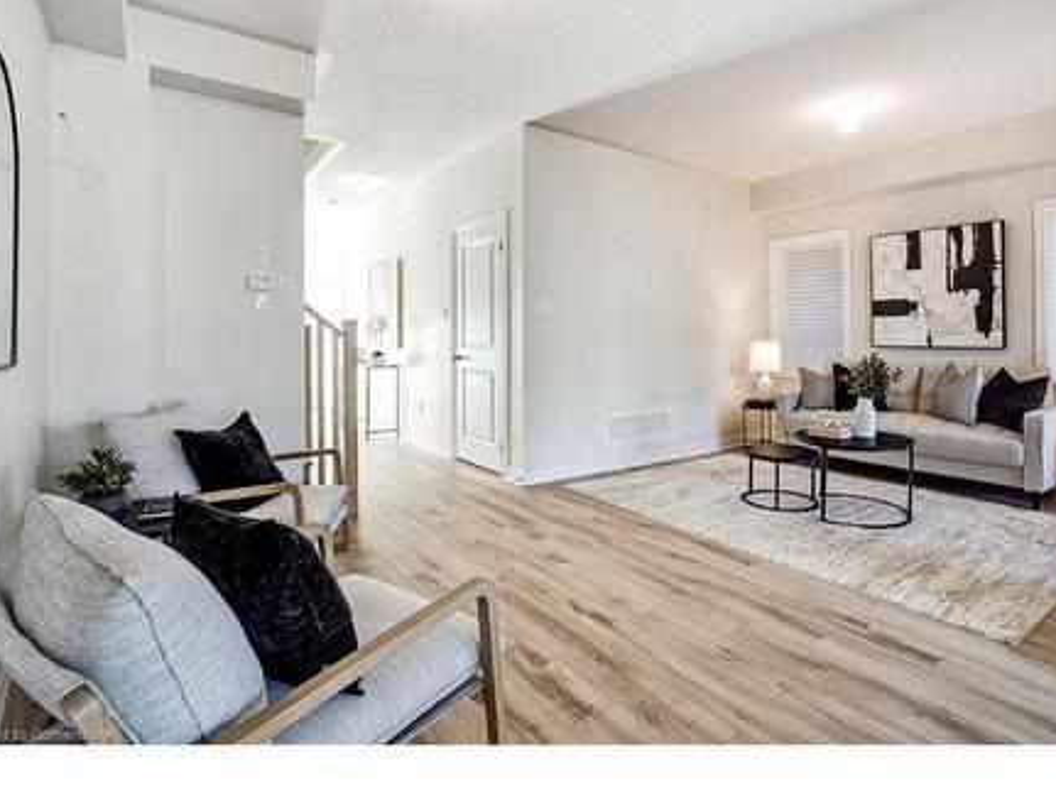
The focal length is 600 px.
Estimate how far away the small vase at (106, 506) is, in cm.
199.7
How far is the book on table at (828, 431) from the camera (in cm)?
365.4
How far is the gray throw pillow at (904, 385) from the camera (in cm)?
471.5
